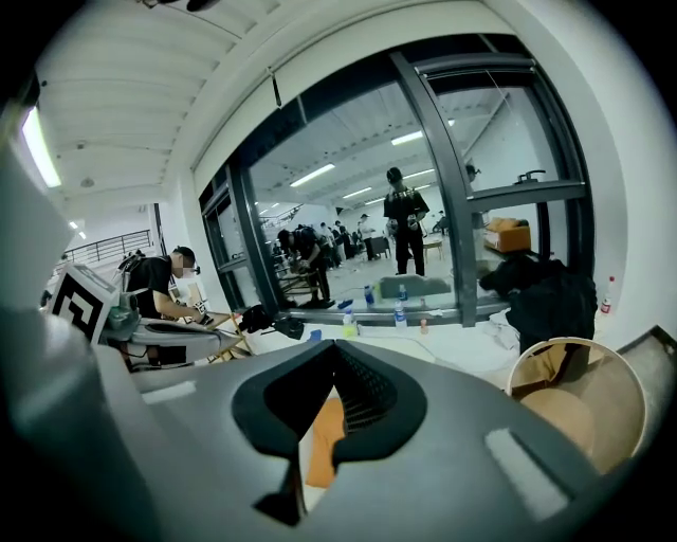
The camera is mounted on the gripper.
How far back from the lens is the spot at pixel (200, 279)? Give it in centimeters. Estimated at 165.9 centimeters.
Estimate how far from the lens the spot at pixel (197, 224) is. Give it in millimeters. Its depth is about 1656 millimeters.
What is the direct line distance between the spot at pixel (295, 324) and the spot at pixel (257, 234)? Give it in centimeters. The distance is about 95.0 centimeters.
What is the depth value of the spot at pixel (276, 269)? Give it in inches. I'd say 64.3 inches.
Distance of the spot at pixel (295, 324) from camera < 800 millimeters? no
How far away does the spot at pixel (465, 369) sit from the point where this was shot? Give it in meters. I'd say 0.489 meters.
